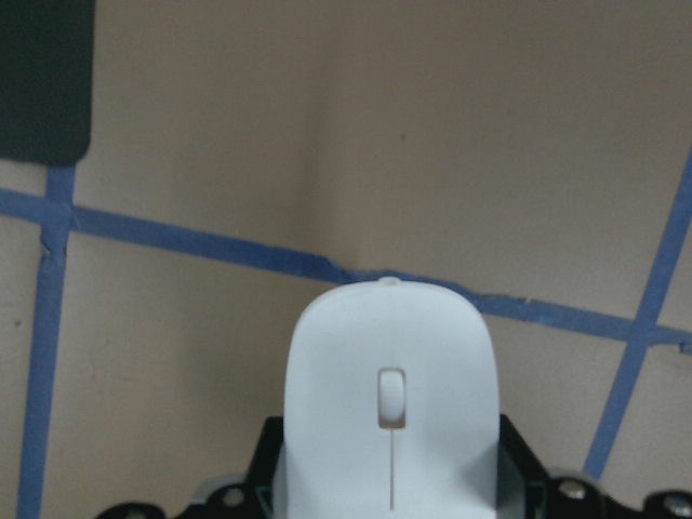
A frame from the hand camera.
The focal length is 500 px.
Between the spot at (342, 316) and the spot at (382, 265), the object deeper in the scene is the spot at (382, 265).
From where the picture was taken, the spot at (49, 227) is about 19 cm away.
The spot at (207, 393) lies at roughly 21 cm from the camera.
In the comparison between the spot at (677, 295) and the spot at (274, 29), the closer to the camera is the spot at (274, 29).
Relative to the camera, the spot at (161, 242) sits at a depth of 19 cm.
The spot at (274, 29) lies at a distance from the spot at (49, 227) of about 11 cm.
